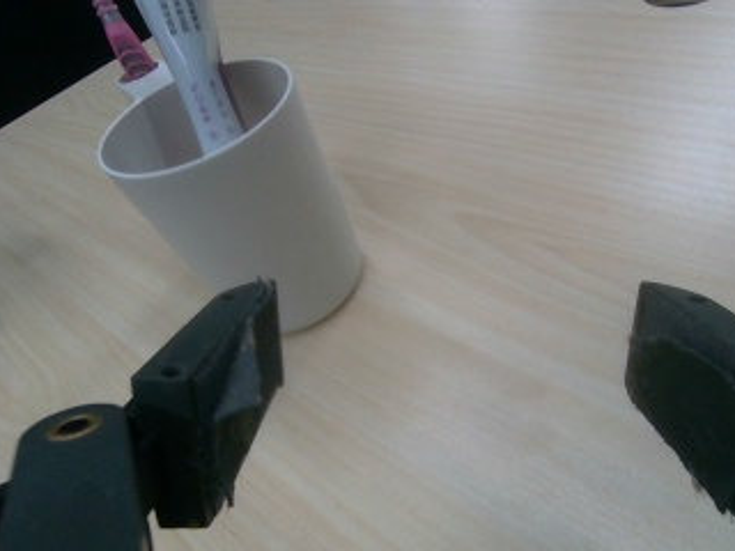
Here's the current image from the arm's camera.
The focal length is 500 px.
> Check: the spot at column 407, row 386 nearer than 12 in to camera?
Yes.
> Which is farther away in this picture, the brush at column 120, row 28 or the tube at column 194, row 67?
The brush is the more distant one.
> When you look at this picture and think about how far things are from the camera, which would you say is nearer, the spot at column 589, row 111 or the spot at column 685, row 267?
the spot at column 685, row 267
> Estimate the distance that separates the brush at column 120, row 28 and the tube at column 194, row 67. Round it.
About 3 in apart.
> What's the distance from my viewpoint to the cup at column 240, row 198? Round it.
Roughly 7 in.
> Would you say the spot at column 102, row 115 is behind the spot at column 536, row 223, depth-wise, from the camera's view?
Yes.
